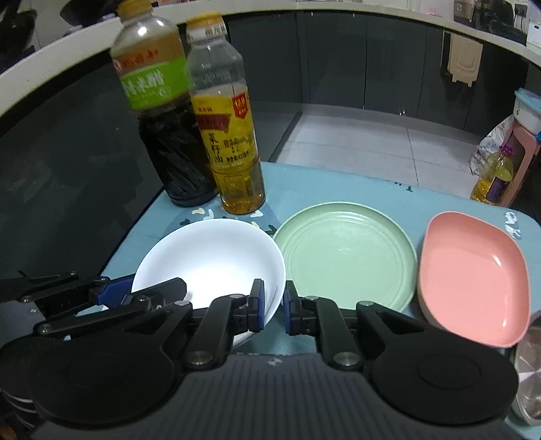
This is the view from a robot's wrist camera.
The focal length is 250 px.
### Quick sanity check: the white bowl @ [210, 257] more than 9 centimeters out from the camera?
yep

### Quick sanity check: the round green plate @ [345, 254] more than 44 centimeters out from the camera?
nope

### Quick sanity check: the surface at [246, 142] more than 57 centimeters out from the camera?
nope

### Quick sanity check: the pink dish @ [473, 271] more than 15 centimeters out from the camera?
yep

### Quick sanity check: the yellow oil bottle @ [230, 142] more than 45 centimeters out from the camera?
nope

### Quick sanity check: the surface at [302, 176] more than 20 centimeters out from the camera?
yep

